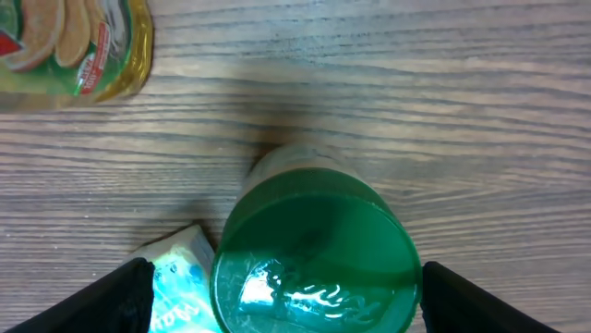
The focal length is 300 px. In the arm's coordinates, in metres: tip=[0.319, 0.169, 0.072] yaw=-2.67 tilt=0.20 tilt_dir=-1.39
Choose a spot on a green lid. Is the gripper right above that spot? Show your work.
Green lid: pixel (314, 254)
Spot straight below the gripper: (292, 275)
Offset right in the picture ≈ 0.006 m
Offset up in the picture ≈ 0.012 m
Picture right, in the arm's axes = (cos(yaw), sin(yaw)) = (cos(-2.67), sin(-2.67)) = (-0.891, -0.454)
Picture up, in the arm's axes = (-sin(yaw), cos(yaw)) = (0.454, -0.891)
Move = offset right × picture right + offset up × picture up = 0.006 × (-0.891, -0.454) + 0.012 × (0.454, -0.891) = (0.000, -0.013) m
New position = tip + move = (0.319, 0.169) + (0.000, -0.013) = (0.319, 0.156) m
Length of the move = √(0.000² + (-0.013)²) = 0.013 m
Lined up (within 0.02 m)? 0.013 < 0.02, so yes
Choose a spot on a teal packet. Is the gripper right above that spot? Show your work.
Teal packet: pixel (180, 277)
Spot straight below the gripper: (292, 275)
Offset right in the picture ≈ -0.053 m
Offset up in the picture ≈ -0.034 m
Picture right, in the arm's axes = (cos(yaw), sin(yaw)) = (cos(-2.67), sin(-2.67)) = (-0.891, -0.454)
Picture up, in the arm's axes = (-sin(yaw), cos(yaw)) = (0.454, -0.891)
Move = offset right × picture right + offset up × picture up = -0.053 × (-0.891, -0.454) + (-0.034) × (0.454, -0.891) = (0.032, 0.054) m
New position = tip + move = (0.319, 0.169) + (0.032, 0.054) = (0.351, 0.223) m
Length of the move = √(0.032² + 0.054²) = 0.063 m
Lined up (within 0.02 m)? 0.063 ≥ 0.02, so no
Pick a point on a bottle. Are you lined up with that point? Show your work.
Bottle: pixel (75, 46)
Spot straight below the gripper: (292, 275)
Offset right in the picture ≈ -0.071 m
Offset up in the picture ≈ 0.071 m
Picture right, in the arm's axes = (cos(yaw), sin(yaw)) = (cos(-2.67), sin(-2.67)) = (-0.891, -0.454)
Picture up, in the arm's axes = (-sin(yaw), cos(yaw)) = (0.454, -0.891)
Move = offset right × picture right + offset up × picture up = -0.071 × (-0.891, -0.454) + 0.071 × (0.454, -0.891) = (0.095, -0.031) m
New position = tip + move = (0.319, 0.169) + (0.095, -0.031) = (0.414, 0.138) m
Length of the move = √(0.095² + (-0.031)²) = 0.100 m
Lined up (within 0.02 m)? 0.100 ≥ 0.02, so no
